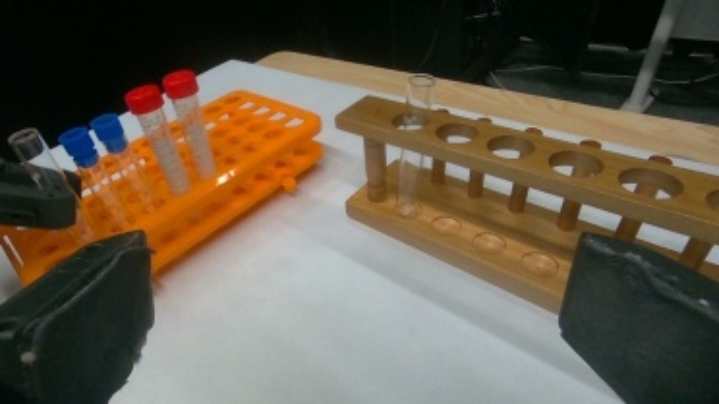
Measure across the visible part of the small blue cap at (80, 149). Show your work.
Actual size: about 2.3 cm
Opposite edges: (70, 129), (88, 165)
Apparent size = sqrt((88 - 70)^2 + (165 - 129)^2) = 40 px
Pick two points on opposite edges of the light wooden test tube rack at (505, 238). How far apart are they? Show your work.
Actual size: about 9.0 cm
Opposite edges: (509, 290), (543, 135)
Apparent size = sqrt((543 - 509)^2 + (290 - 135)^2) = 159 px
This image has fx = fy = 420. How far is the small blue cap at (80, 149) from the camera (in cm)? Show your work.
Distance from the camera = focal length * actual size / apparent size = 420 * 2.3 / 40 = 24.1 cm
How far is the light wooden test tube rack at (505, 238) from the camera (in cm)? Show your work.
Distance from the camera = focal length * actual size / apparent size = 420 * 9.0 / 159 = 23.8 cm
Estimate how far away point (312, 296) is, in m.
0.27
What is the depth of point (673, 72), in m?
1.58
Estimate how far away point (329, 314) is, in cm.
25.8
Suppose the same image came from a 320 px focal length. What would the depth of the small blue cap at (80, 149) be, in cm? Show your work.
Distance from the camera = focal length * actual size / apparent size = 320 * 2.3 / 40 = 18.4 cm
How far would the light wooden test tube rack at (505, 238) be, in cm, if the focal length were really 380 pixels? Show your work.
Distance from the camera = focal length * actual size / apparent size = 380 * 9.0 / 159 = 21.5 cm
